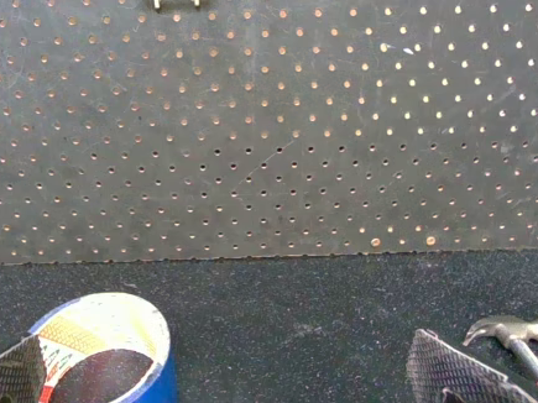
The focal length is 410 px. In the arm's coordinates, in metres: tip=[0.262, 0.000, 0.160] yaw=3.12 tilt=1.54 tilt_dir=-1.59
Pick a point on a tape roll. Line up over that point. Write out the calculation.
Tape roll: at (106, 323)
Going straight down, the gripper lands: below the image
Offset right in the image ≈ -0.092 m
Offset up in the image ≈ 0.134 m
Image right, in the arm's axes = (cos(yaw), sin(yaw)) = (cos(3.12), sin(3.12)) = (-1.000, 0.022)
Image up, in the arm's axes = (-sin(yaw), cos(yaw)) = (-0.022, -1.000)
Move = offset right × image right + offset up × image up = -0.092 × (-1.000, 0.022) + 0.134 × (-0.022, -1.000) = (0.089, -0.136) m
Goal = tip + move = (0.262, 0.000) + (0.089, -0.136) = (0.351, -0.136) m
Distance to move = √(0.089² + (-0.136)²) = 0.163 m
Lined up already (within 0.02 m)? 0.163 ≥ 0.02, so no
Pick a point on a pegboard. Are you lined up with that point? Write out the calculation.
Pegboard: at (76, 125)
Going straight down, the gripper lands: below the image
Offset right in the image ≈ -0.130 m
Offset up in the image ≈ 0.249 m
Image right, in the arm's axes = (cos(yaw), sin(yaw)) = (cos(3.12), sin(3.12)) = (-1.000, 0.022)
Image up, in the arm's axes = (-sin(yaw), cos(yaw)) = (-0.022, -1.000)
Move = offset right × image right + offset up × image up = -0.130 × (-1.000, 0.022) + 0.249 × (-0.022, -1.000) = (0.125, -0.252) m
Goal = tip + move = (0.262, 0.000) + (0.125, -0.252) = (0.387, -0.252) m
Distance to move = √(0.125² + (-0.252)²) = 0.281 m
Lined up (within 0.02 m)? 0.281 ≥ 0.02, so no
